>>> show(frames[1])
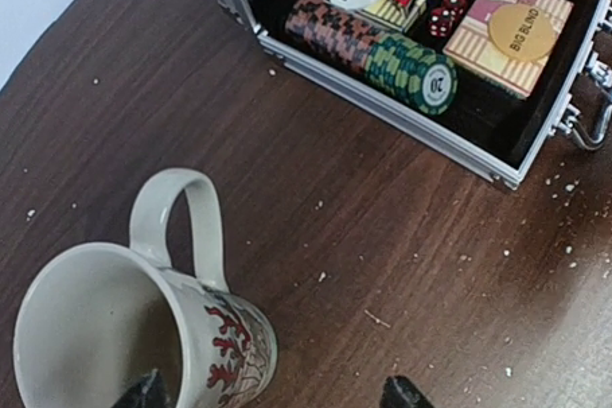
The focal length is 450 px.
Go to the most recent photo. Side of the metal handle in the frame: right.
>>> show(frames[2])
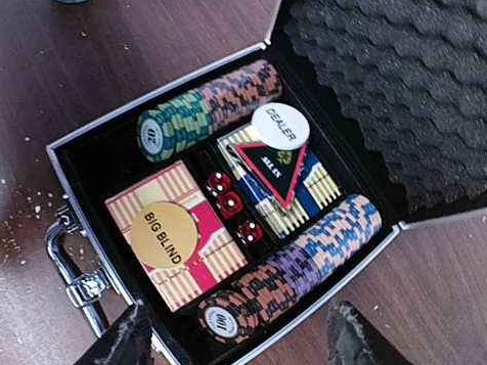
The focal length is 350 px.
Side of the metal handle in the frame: left.
